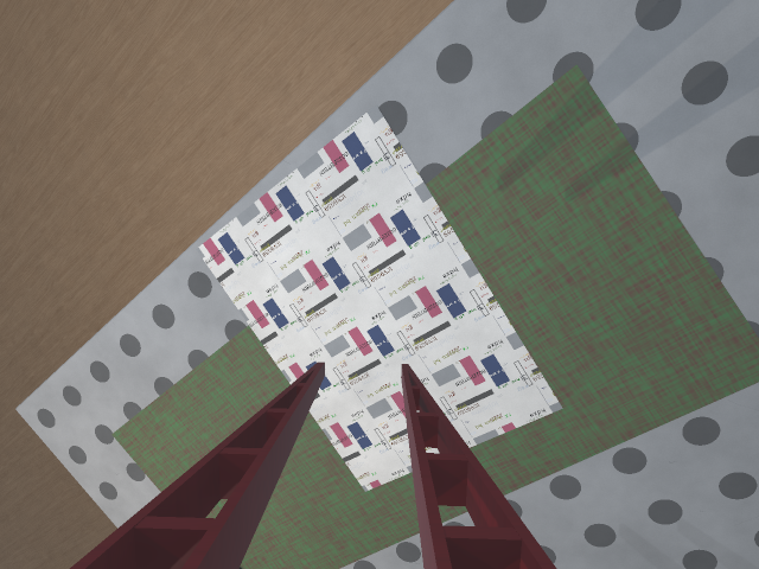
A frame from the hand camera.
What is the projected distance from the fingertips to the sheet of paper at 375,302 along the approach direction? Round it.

~11 cm

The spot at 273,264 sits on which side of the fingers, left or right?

left

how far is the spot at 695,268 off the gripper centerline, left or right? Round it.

right: 24 cm

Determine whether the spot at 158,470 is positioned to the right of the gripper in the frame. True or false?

false

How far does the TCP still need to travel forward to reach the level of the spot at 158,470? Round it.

~17 cm

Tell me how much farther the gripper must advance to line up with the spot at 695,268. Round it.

~8 cm

